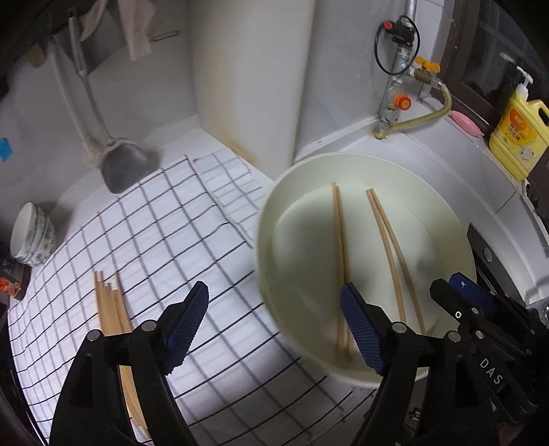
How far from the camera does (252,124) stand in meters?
0.292

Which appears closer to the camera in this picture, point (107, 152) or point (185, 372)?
point (185, 372)

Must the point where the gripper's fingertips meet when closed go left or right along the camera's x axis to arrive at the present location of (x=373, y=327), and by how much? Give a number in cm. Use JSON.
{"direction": "right", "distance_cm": 4.0}

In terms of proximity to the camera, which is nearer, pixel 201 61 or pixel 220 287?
pixel 220 287

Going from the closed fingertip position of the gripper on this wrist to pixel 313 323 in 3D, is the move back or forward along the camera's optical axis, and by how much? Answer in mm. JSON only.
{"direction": "forward", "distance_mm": 75}

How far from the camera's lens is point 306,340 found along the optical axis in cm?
19.4

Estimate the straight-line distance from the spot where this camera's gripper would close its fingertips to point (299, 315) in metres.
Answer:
0.102

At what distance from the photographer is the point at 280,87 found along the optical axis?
213mm

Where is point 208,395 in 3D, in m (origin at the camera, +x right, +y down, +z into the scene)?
(-0.074, 0.189, 0.174)

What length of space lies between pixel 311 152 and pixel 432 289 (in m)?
0.276

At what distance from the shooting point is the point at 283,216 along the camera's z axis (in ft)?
0.900

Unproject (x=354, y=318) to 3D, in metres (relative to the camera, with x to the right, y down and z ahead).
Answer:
(0.039, 0.044, 0.091)

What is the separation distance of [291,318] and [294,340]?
61 millimetres

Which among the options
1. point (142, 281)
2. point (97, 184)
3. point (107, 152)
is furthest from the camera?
point (97, 184)

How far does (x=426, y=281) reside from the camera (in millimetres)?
229

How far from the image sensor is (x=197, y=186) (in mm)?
325

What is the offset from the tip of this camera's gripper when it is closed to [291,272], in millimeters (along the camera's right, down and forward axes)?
(20, 15, 106)

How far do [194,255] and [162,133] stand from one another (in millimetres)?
304

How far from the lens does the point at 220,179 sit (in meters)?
0.336

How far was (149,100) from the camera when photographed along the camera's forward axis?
1.013 ft

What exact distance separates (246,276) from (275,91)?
235mm

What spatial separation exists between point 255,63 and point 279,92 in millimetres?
56

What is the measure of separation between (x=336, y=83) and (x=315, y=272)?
0.926 feet

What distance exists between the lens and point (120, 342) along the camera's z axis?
5.9cm

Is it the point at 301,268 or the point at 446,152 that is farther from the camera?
the point at 446,152

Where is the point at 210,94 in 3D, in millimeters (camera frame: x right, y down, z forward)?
(-119, -250, 323)

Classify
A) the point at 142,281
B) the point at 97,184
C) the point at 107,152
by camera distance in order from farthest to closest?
the point at 97,184
the point at 107,152
the point at 142,281
